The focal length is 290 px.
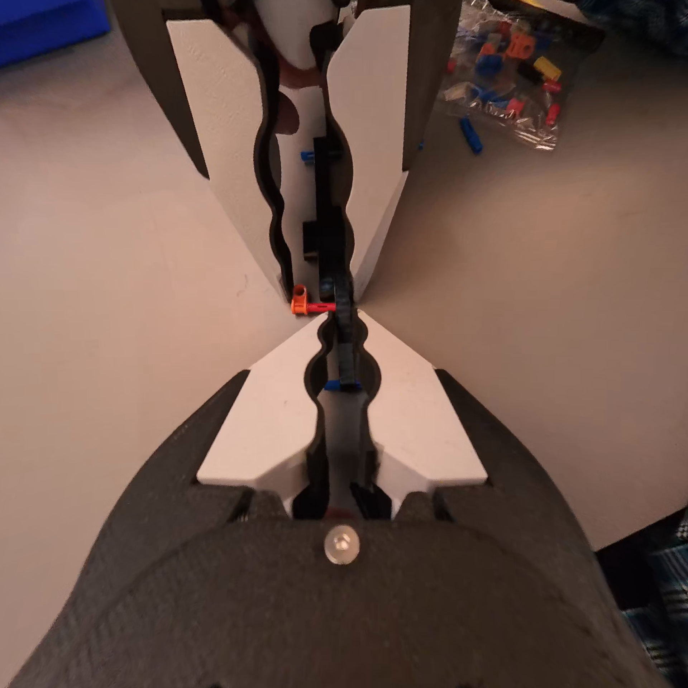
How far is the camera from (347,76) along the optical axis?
86 mm

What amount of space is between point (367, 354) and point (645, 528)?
14.8cm

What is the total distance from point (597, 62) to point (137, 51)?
252 mm

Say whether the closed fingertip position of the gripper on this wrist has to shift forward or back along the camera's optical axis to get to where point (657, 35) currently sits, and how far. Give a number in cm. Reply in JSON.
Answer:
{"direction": "forward", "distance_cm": 2.1}

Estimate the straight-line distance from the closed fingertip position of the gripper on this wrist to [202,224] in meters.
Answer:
0.102

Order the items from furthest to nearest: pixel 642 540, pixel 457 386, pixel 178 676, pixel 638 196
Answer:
1. pixel 638 196
2. pixel 642 540
3. pixel 457 386
4. pixel 178 676

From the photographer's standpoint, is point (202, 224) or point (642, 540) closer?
point (642, 540)

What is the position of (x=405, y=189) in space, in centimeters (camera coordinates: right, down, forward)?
(3.6, -9.0, 16.8)

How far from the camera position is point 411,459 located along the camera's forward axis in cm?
6.7

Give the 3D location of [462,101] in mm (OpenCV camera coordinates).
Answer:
(72, -147, 176)

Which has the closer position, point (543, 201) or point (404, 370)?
point (404, 370)

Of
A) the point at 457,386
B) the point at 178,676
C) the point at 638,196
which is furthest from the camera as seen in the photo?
the point at 638,196

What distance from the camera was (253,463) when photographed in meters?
0.066

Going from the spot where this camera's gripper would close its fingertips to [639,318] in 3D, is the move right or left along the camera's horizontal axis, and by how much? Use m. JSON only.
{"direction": "right", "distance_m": 0.147}

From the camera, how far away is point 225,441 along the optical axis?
7.1 cm

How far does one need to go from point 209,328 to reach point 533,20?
27.6cm

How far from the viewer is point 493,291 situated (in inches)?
5.97

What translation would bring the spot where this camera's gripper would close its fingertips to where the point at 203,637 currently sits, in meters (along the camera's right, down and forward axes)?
(-0.020, 0.056, -0.112)

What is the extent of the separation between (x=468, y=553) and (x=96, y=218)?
0.241 metres

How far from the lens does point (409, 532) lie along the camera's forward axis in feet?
0.166

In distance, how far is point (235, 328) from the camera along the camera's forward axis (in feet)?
0.511

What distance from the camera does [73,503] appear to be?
14.1cm

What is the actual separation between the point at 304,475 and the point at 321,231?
12.8 cm

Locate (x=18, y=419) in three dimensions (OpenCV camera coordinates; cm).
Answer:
(-17.1, 3.9, 15.2)

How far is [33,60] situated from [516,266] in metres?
0.357

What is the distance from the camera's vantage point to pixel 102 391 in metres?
0.152
